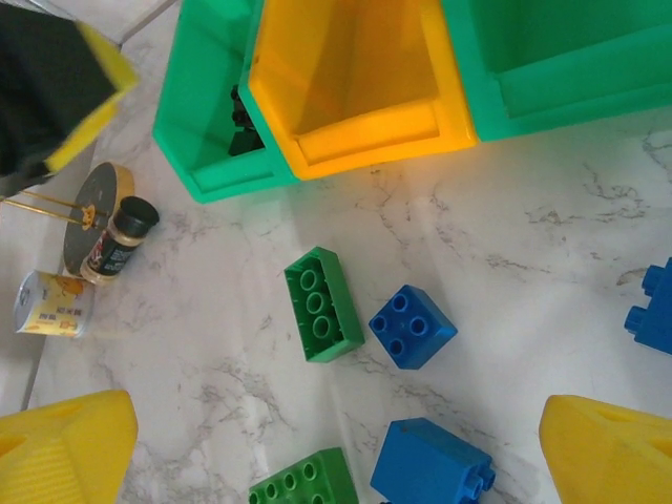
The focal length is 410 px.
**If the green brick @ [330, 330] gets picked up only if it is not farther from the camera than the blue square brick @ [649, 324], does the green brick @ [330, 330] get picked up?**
No

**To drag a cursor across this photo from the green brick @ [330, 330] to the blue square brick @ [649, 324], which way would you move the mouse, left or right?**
Right

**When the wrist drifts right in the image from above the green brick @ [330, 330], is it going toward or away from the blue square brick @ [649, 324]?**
Toward

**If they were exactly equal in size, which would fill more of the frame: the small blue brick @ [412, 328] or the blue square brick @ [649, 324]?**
The blue square brick

